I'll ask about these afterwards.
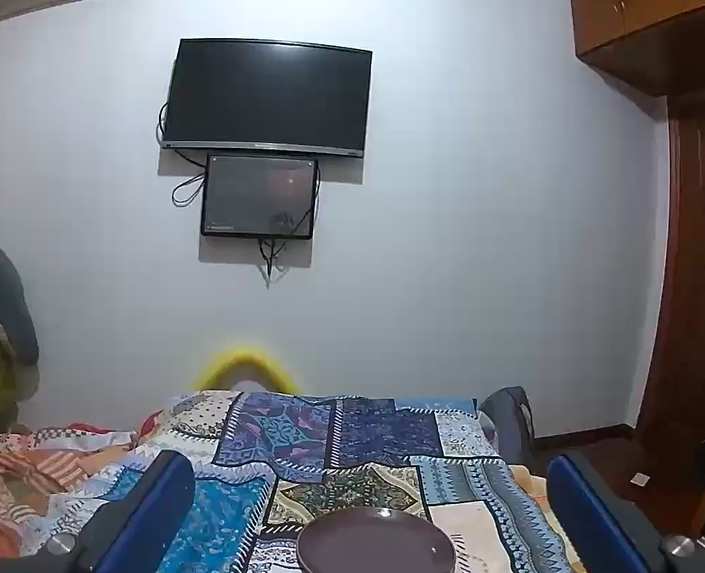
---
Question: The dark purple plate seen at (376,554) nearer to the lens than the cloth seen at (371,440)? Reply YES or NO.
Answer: YES

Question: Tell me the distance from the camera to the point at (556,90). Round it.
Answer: The point at (556,90) has a depth from the camera of 1.7 m.

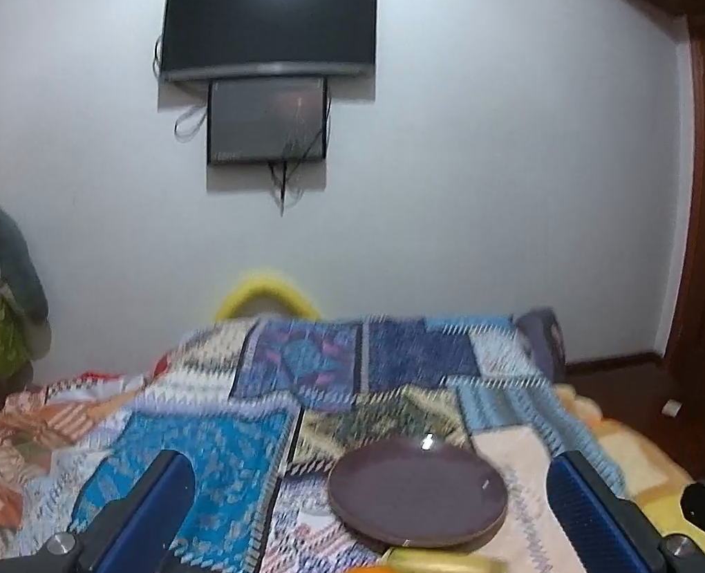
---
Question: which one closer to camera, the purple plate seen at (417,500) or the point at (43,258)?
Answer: In this photo, of the purple plate seen at (417,500) and the point at (43,258), the one closer to the camera is the purple plate seen at (417,500).

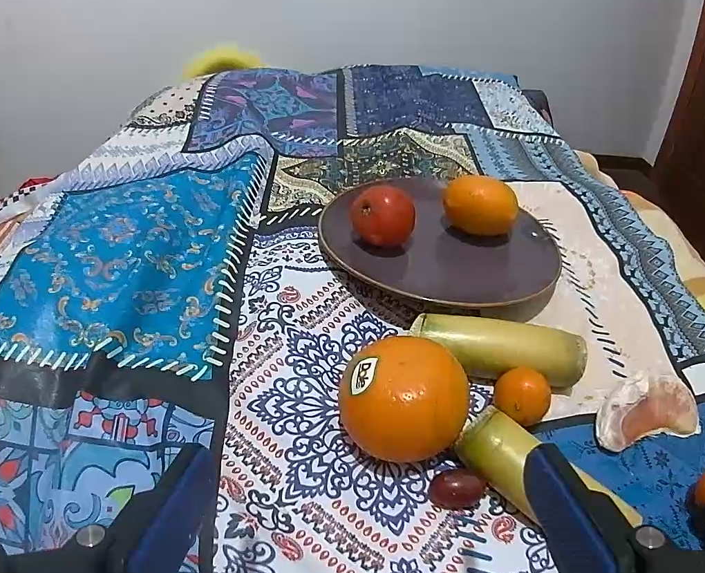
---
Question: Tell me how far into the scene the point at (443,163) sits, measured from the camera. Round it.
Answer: The depth of the point at (443,163) is 0.5 m.

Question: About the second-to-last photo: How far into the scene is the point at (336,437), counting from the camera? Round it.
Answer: The z-distance from the camera to the point at (336,437) is 0.5 m.

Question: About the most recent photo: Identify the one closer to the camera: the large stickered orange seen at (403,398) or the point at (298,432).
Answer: Of the point at (298,432) and the large stickered orange seen at (403,398), the one nearer the lens is the large stickered orange seen at (403,398).

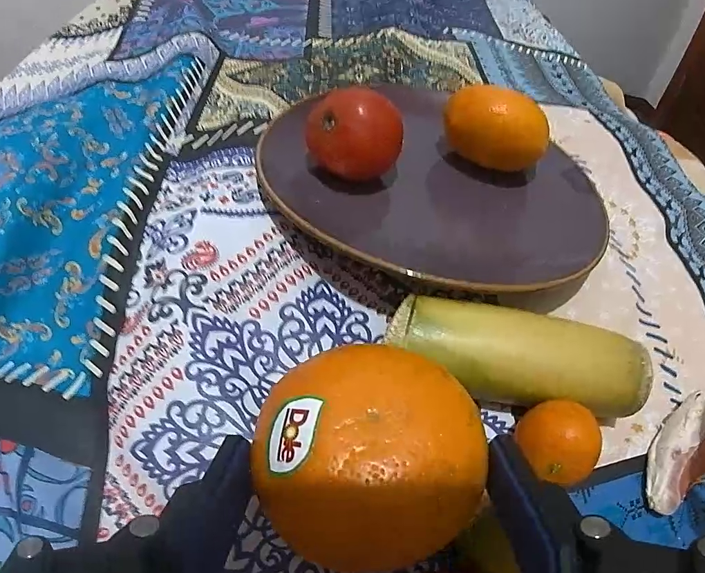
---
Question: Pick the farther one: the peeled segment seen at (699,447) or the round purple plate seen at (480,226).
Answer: Between the round purple plate seen at (480,226) and the peeled segment seen at (699,447), the one that lies farther from the camera is the round purple plate.

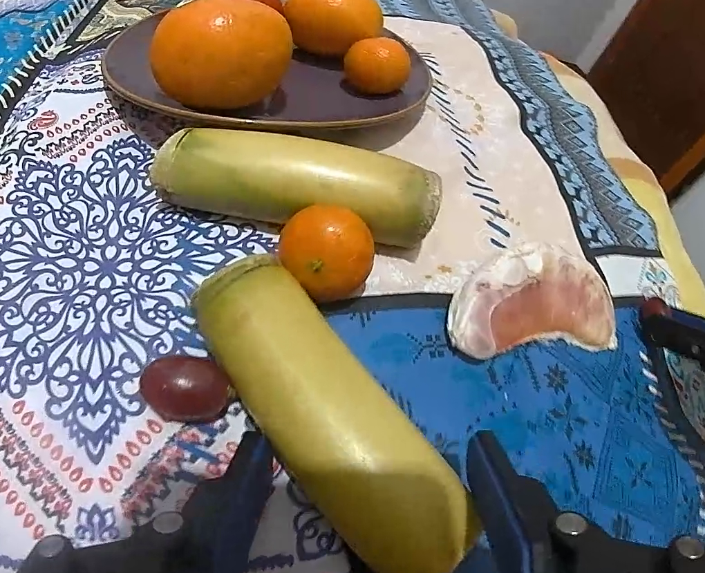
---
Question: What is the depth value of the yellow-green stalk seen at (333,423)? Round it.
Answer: From the viewpoint of this photo, the yellow-green stalk seen at (333,423) is 0.1 m away.

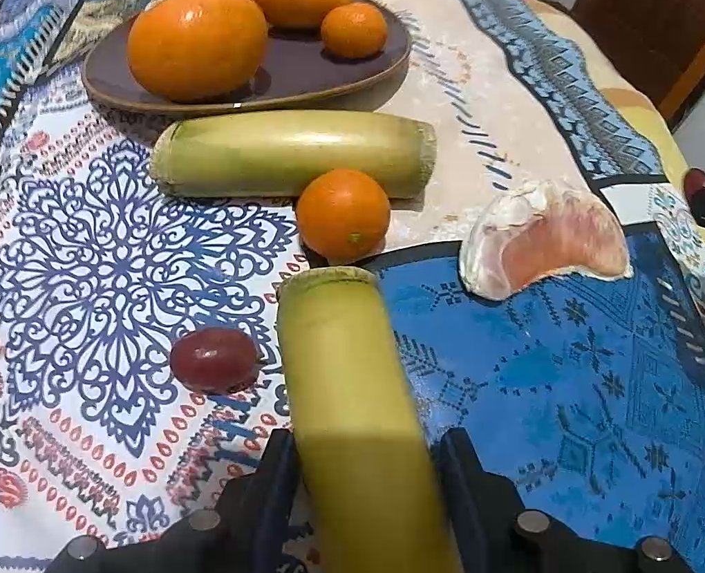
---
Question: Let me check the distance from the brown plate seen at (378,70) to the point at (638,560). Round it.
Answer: The straight-line distance between the brown plate seen at (378,70) and the point at (638,560) is 0.2 m.

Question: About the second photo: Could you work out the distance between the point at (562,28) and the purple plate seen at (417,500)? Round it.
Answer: distance from the point at (562,28) to the purple plate seen at (417,500) is roughly 1.9 m

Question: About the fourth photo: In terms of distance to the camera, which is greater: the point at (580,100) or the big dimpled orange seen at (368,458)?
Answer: Of the point at (580,100) and the big dimpled orange seen at (368,458), the one farther from the camera is the point at (580,100).

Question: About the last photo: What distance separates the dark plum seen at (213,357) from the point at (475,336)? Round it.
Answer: Going straight from the dark plum seen at (213,357) to the point at (475,336) covers 0.1 m.

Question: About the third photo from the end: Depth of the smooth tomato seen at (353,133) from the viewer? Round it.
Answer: The smooth tomato seen at (353,133) lies at roughly 0.2 m from the camera.

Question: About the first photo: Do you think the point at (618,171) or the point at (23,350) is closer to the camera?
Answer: The nearer to the camera, of the point at (618,171) and the point at (23,350), is the point at (23,350).

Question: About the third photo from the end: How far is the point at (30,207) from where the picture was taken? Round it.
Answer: From the lens, the point at (30,207) is about 0.2 m away.

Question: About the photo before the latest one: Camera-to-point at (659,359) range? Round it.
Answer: Seen from the camera, the point at (659,359) lies at a depth of 0.2 m.

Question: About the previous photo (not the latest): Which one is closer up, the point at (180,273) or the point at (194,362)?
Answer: Of the point at (180,273) and the point at (194,362), the camera is closer to the point at (194,362).

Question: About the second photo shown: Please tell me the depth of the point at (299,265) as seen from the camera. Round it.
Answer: From where the picture was taken, the point at (299,265) is about 1.5 m away.

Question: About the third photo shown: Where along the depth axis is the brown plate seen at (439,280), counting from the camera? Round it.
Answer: The camera is separated from the brown plate seen at (439,280) by 0.3 m.

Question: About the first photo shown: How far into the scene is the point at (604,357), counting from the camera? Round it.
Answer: Relative to the camera, the point at (604,357) sits at a depth of 1.9 m.

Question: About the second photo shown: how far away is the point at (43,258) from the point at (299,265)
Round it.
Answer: A string stretched from the point at (299,265) to the point at (43,258) would measure 1.0 m.

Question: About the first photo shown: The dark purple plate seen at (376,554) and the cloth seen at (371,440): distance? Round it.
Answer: The dark purple plate seen at (376,554) and the cloth seen at (371,440) are 0.3 m apart.

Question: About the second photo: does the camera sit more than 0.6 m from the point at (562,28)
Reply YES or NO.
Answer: YES

